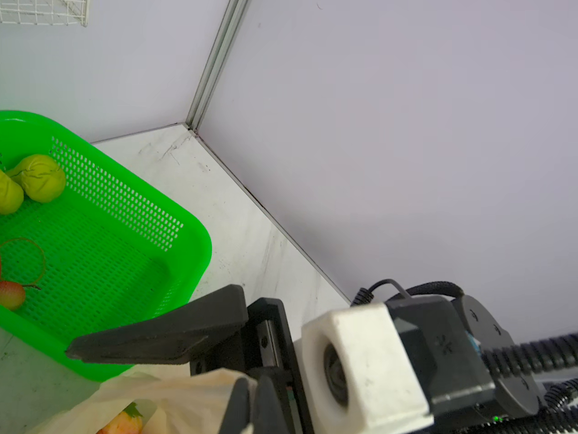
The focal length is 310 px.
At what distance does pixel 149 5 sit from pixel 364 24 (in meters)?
0.387

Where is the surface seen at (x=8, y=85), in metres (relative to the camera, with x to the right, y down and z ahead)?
(-0.415, -0.181, 0.412)

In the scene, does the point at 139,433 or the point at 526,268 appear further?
the point at 526,268

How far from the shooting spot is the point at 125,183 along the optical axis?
0.475 metres

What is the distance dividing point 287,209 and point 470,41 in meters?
0.470

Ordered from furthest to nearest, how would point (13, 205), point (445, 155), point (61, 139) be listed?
point (445, 155) > point (61, 139) > point (13, 205)

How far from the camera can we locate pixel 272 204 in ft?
2.692

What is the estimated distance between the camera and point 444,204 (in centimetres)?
63.8

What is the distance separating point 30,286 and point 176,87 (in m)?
0.509

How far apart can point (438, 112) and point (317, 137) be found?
0.236m

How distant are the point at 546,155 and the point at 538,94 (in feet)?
0.304

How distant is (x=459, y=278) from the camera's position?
2.216 ft

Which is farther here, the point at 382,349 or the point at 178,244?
the point at 178,244

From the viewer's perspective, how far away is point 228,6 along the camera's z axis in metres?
0.665

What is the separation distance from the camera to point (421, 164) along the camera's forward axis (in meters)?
0.631

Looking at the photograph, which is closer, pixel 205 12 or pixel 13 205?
pixel 13 205

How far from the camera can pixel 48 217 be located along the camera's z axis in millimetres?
449

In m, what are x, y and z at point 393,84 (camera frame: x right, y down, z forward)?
(0.190, -0.232, 0.605)

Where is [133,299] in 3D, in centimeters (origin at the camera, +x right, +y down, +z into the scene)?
(-24.6, 12.1, 45.7)

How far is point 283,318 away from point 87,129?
2.005ft

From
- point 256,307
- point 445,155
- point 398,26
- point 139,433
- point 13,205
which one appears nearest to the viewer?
point 256,307

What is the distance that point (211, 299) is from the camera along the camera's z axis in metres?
0.149

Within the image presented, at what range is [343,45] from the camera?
0.617 m
